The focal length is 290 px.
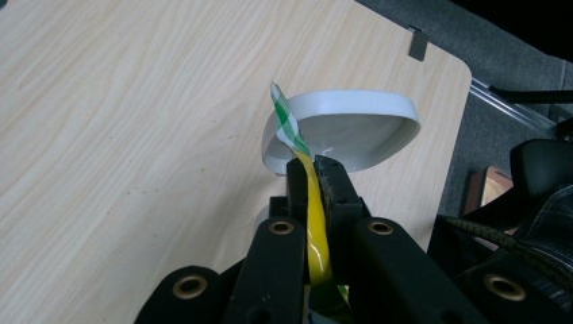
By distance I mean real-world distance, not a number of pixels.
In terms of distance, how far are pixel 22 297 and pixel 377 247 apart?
0.28 meters

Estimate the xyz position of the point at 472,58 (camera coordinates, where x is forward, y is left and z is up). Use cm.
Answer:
(135.1, -86.0, 48.1)

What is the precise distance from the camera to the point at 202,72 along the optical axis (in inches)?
12.31

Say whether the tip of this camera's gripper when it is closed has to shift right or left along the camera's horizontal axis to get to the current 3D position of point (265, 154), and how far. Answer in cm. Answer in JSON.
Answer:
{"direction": "left", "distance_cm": 2.1}

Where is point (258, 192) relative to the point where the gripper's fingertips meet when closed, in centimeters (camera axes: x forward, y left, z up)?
(17.1, 3.7, -2.2)

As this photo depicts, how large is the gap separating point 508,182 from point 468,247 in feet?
2.77

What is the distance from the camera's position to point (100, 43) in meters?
0.30

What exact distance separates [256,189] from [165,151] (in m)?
0.09

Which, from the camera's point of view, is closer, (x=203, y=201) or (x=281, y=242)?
(x=281, y=242)

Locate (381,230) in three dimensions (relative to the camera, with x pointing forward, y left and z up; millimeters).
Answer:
(72, -23, -17)

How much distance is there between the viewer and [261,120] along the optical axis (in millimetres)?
309

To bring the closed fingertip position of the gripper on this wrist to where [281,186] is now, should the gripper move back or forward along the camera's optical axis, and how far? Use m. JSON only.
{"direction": "forward", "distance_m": 0.177}

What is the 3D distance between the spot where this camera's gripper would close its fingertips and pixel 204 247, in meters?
0.18

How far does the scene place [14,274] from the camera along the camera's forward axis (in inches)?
8.88

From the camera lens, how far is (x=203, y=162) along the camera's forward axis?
0.927 ft

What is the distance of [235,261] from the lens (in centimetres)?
26.1

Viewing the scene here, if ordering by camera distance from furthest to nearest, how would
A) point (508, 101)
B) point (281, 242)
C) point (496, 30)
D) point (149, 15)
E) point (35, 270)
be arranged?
1. point (496, 30)
2. point (508, 101)
3. point (149, 15)
4. point (35, 270)
5. point (281, 242)

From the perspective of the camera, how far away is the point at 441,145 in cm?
34.5

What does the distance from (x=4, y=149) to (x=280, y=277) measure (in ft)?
1.03

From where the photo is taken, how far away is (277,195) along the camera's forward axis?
0.29 meters

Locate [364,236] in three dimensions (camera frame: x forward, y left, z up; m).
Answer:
(0.068, -0.018, -0.017)

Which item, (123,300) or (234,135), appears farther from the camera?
(234,135)

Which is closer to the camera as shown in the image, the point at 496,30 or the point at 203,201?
the point at 203,201

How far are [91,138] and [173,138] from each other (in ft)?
0.24

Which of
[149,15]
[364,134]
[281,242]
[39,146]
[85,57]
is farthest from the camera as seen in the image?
[149,15]

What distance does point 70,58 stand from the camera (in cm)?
28.9

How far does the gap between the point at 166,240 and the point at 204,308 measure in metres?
0.23
